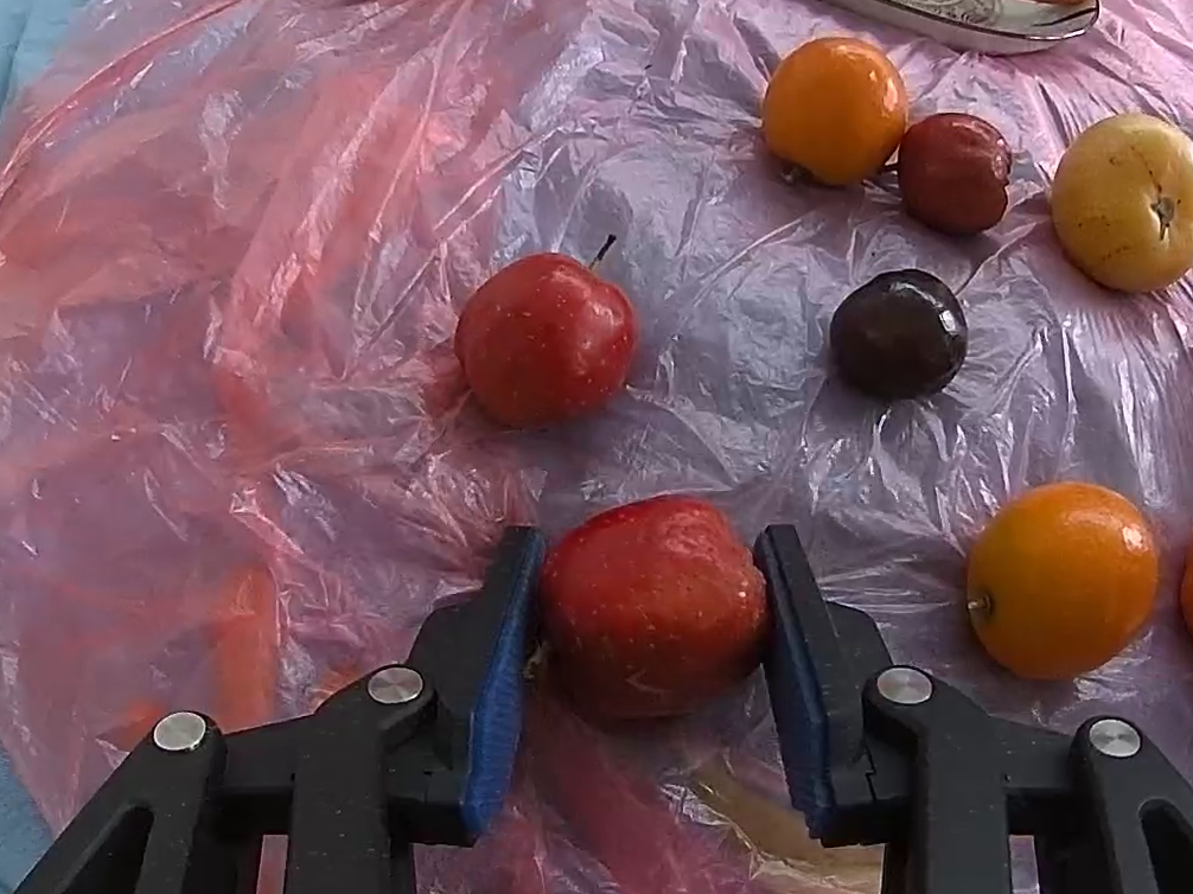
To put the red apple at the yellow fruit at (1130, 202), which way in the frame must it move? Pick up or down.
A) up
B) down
A
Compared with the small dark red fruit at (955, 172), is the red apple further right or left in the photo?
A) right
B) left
B
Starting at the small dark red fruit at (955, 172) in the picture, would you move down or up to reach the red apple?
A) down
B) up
A
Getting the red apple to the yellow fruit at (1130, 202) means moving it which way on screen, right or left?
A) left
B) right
B
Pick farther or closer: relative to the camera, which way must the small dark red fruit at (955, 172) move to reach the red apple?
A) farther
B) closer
B
